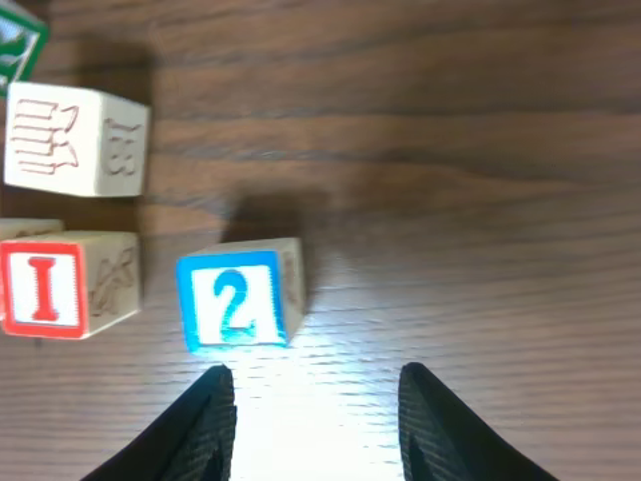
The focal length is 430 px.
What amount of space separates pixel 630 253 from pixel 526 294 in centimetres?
3.2

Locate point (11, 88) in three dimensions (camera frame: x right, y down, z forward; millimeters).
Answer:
(-89, -43, 121)

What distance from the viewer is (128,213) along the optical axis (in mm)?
152

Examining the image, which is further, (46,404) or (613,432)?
(46,404)

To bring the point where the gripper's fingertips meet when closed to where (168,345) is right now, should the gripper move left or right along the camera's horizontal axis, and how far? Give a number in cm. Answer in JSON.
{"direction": "left", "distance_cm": 5.3}

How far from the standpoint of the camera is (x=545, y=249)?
0.439ft

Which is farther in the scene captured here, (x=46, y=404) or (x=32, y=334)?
(x=46, y=404)

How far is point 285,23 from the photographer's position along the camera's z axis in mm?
137

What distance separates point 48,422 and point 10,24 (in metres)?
0.14

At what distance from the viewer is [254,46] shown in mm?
139

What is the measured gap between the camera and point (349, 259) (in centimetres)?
14.3

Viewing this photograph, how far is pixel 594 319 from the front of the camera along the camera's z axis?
5.28 inches

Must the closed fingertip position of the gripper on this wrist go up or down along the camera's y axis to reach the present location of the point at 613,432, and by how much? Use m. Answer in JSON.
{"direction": "down", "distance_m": 0.026}

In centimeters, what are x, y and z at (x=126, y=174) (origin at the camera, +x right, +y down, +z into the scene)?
(-6.2, -2.1, 13.6)

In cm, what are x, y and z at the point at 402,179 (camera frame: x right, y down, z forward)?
(2.6, -1.9, 13.7)

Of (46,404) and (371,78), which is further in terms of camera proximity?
(46,404)

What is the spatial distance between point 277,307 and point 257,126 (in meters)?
0.06

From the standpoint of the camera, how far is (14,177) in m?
0.12

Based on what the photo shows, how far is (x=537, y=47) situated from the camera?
0.13 meters

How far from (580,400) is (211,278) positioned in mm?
120

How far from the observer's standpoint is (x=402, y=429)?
0.08 metres

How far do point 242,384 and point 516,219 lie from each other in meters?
0.11

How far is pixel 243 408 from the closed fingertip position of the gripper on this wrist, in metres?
0.07

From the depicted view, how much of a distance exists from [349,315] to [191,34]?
0.11 m

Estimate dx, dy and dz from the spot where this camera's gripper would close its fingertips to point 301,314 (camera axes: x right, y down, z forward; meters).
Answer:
(-0.004, -0.010, 0.046)
